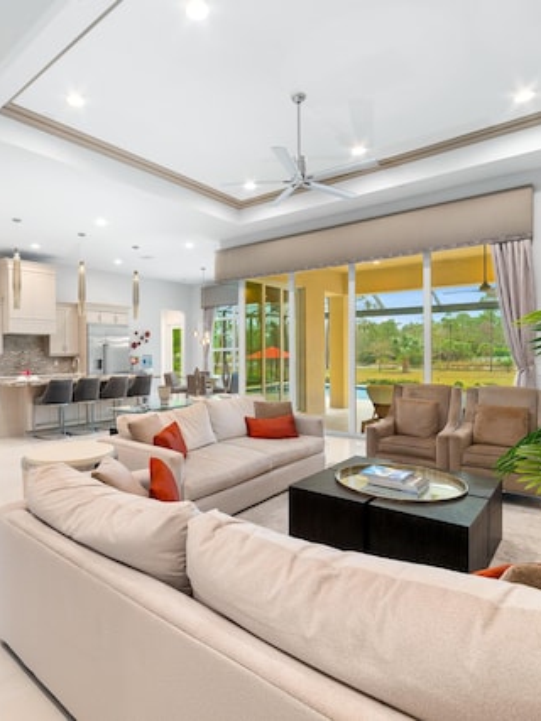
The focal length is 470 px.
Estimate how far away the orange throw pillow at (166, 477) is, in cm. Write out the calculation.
Endpoints: (161, 458), (161, 501)
Actual span ~ 18.8 cm
Apparent span = 501 - 458 = 43 px
Depth = focal length * actual span / apparent span = 470 * 18.8 / 43 = 205.5 cm
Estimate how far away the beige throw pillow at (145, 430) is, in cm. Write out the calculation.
Endpoints: (126, 424), (164, 424)
Actual span ~ 28.3 cm
Apparent span = 164 - 126 = 38 px
Depth = focal length * actual span / apparent span = 470 * 28.3 / 38 = 350.0 cm
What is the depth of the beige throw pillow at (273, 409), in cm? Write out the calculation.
Endpoints: (253, 409), (293, 409)
Actual span ~ 37.4 cm
Apparent span = 293 - 253 = 40 px
Depth = focal length * actual span / apparent span = 470 * 37.4 / 40 = 439.4 cm
